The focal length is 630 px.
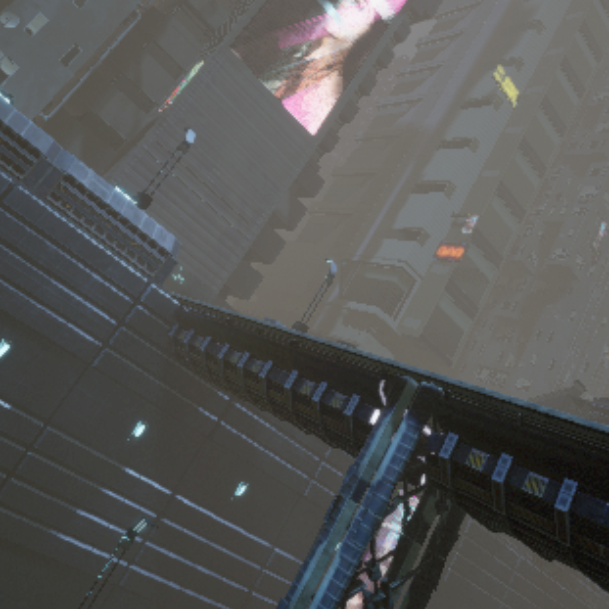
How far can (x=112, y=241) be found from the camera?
2397 cm

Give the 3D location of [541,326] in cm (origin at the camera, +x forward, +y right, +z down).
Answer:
(7024, 2659, 192)

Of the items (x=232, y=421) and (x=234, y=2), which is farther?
(x=234, y=2)

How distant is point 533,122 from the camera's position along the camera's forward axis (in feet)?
209

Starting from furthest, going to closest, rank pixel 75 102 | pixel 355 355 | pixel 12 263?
pixel 75 102 > pixel 12 263 > pixel 355 355

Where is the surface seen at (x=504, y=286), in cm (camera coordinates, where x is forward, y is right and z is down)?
(7698, 2476, -266)

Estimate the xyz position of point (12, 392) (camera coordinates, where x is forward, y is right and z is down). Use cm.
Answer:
(2253, -988, 276)

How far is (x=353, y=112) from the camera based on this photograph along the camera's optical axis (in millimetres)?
46281

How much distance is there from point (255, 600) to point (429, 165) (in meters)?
47.4

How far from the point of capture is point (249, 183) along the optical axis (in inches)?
1525

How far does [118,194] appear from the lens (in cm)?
2411

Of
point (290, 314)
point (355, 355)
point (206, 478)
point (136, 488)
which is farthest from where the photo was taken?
point (290, 314)

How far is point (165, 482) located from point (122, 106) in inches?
861

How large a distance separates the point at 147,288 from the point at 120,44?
1921cm

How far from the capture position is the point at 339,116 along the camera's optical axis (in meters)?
46.1

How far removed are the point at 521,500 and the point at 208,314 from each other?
1388cm

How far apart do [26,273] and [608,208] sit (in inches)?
2683

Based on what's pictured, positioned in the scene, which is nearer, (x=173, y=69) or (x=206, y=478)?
(x=206, y=478)

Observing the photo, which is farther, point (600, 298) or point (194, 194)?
point (600, 298)

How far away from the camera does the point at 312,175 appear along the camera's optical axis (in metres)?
45.0

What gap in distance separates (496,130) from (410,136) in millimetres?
10529

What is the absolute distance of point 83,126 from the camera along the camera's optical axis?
35414 mm

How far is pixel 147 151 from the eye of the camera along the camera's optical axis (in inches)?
1368
